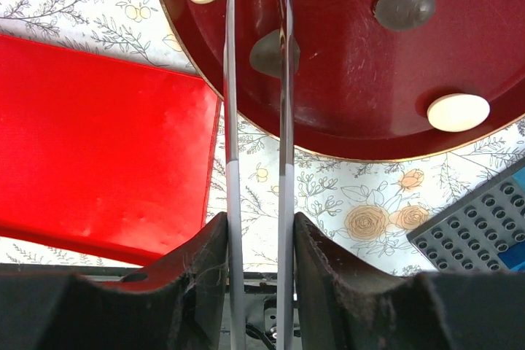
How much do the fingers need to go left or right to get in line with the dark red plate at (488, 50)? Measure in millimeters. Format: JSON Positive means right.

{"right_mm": 158}

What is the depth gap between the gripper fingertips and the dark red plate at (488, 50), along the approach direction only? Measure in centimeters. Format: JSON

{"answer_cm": 12.7}

